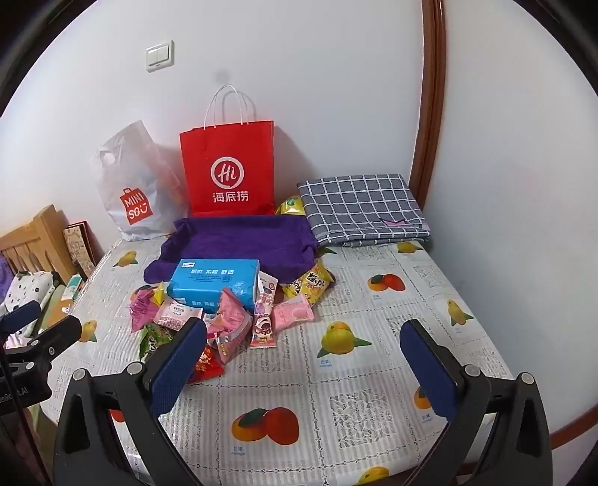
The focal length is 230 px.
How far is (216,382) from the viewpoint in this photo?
0.866 feet

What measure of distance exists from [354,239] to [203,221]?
1.289ft

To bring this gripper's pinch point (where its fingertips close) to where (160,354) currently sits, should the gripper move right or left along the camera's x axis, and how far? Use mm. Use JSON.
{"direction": "left", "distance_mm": 57}

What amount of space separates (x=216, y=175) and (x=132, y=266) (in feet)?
1.021

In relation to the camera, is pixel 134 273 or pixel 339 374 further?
pixel 134 273

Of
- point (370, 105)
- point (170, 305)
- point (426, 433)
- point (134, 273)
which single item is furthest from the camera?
point (370, 105)

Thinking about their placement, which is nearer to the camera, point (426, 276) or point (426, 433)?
point (426, 433)

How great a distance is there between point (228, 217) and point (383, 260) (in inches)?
15.85

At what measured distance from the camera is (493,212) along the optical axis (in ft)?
1.352

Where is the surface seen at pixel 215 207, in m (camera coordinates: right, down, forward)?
(-0.236, -0.125, 0.570)

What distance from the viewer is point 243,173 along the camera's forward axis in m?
0.523

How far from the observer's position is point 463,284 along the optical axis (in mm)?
542

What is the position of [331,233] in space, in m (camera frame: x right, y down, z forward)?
(0.062, -0.048, 0.531)

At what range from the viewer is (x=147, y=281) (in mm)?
406

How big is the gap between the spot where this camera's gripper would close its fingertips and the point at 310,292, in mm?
256

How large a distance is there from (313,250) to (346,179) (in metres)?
0.295

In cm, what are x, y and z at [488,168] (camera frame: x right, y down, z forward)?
(45.0, -21.2, 39.9)

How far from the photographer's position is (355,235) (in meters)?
0.529

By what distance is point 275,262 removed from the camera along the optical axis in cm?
48.3

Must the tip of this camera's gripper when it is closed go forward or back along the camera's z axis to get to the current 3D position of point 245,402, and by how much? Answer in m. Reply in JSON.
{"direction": "forward", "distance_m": 0.118}

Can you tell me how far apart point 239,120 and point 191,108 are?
147mm

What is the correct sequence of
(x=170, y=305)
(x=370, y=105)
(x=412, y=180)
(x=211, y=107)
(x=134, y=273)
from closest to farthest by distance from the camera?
(x=170, y=305)
(x=134, y=273)
(x=211, y=107)
(x=370, y=105)
(x=412, y=180)

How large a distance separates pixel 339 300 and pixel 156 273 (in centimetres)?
37.7

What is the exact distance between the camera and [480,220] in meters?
0.459

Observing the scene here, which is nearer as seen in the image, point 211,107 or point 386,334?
point 386,334

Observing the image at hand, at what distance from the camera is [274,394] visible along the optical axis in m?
0.261

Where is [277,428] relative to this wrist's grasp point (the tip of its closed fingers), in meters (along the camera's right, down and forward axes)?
(-0.034, 0.176, 0.093)
